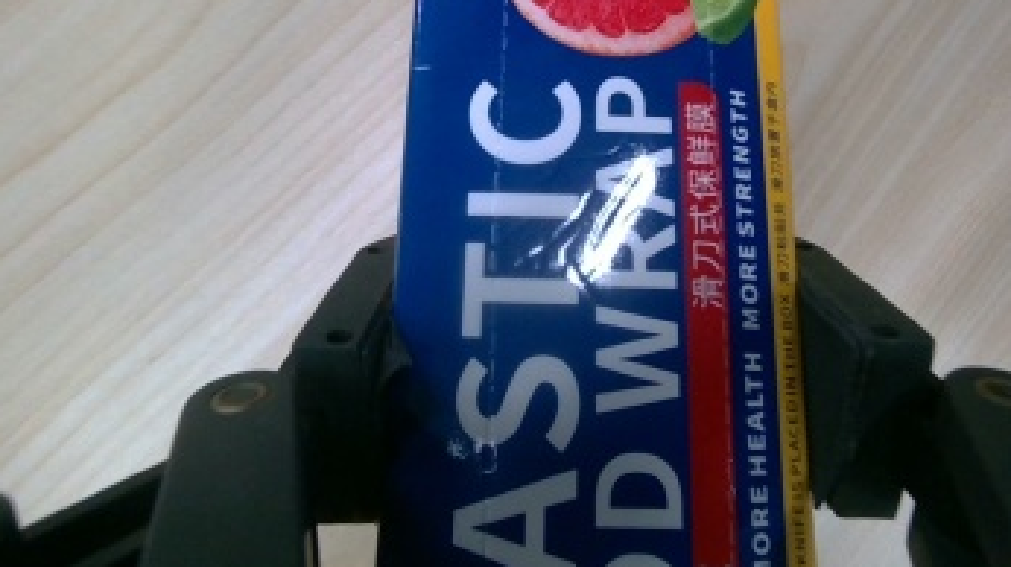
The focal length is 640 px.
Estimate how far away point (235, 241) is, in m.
0.171
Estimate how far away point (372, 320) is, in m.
0.079
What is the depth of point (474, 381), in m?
0.082
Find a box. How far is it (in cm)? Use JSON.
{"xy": [603, 460], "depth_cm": 7.9}
